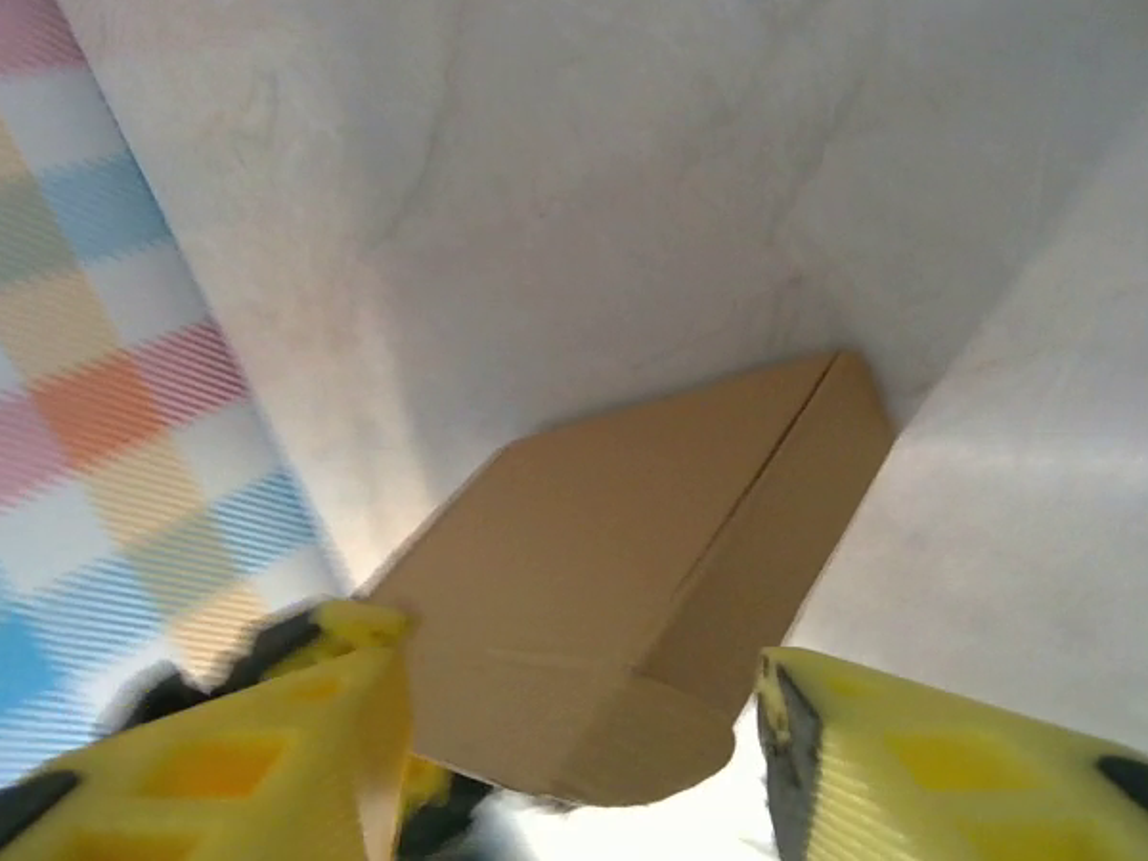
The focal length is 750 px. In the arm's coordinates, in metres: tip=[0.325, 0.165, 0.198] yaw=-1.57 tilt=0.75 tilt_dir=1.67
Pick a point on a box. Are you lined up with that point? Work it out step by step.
Box: at (597, 555)
Going straight down, the gripper lands at: (1032, 276)
Offset right in the image ≈ -0.080 m
Offset up in the image ≈ -0.088 m
Image right, in the arm's axes = (cos(yaw), sin(yaw)) = (cos(-1.57), sin(-1.57)) = (0.001, -1.000)
Image up, in the arm's axes = (-sin(yaw), cos(yaw)) = (1.000, 0.001)
Move = offset right · image right + offset up · image up = -0.080 · (0.001, -1.000) + (-0.088) · (1.000, 0.001) = (-0.088, 0.080) m
New position = tip + move = (0.325, 0.165) + (-0.088, 0.080) = (0.237, 0.245) m
Distance to move = √((-0.088)² + 0.080²) = 0.119 m
Lined up (within 0.02 m)? 0.119 ≥ 0.02, so no
